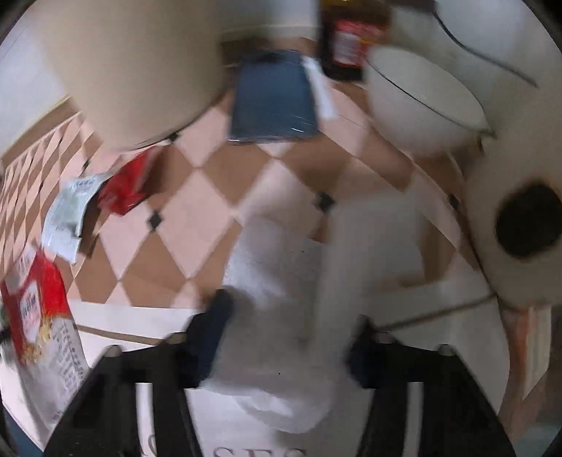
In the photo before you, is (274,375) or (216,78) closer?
(274,375)

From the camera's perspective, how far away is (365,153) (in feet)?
0.613

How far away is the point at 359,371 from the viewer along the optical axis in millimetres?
74

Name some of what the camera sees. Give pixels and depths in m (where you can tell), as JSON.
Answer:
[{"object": "red packet", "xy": [128, 186], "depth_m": 0.159}, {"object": "pale wrapper", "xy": [70, 215]}]

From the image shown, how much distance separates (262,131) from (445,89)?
0.515ft

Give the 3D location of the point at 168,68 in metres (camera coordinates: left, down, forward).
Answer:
(0.094, -0.137, 0.140)

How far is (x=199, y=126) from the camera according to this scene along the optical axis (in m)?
0.201

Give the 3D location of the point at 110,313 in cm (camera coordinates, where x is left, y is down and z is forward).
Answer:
(13.7, 6.7, 13.5)

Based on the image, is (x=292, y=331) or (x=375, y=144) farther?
(x=375, y=144)

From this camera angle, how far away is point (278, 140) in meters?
0.190

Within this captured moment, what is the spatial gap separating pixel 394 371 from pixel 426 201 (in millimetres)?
158

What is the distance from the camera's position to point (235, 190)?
0.174m

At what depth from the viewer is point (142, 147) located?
0.195 m

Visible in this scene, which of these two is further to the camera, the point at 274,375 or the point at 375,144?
the point at 375,144

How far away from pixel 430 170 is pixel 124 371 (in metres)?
0.263

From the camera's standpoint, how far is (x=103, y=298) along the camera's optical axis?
0.456 ft

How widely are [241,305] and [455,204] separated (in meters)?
0.205

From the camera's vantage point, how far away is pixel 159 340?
0.130 metres
